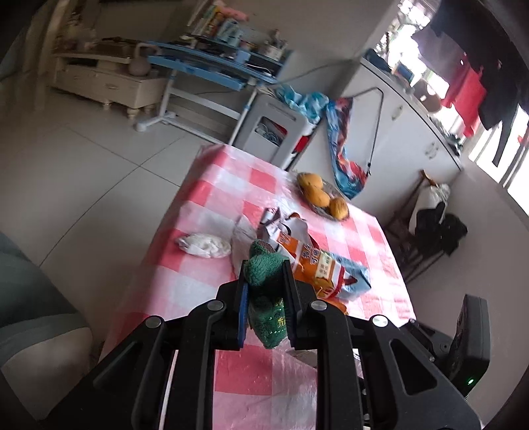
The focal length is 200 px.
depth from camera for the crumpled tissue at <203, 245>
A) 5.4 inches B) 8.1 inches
B
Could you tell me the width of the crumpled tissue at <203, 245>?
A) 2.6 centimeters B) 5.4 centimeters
A
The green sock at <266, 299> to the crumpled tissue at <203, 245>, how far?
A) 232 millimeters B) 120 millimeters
B
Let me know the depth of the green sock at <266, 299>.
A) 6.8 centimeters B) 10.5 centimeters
B
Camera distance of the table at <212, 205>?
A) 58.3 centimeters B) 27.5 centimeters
B
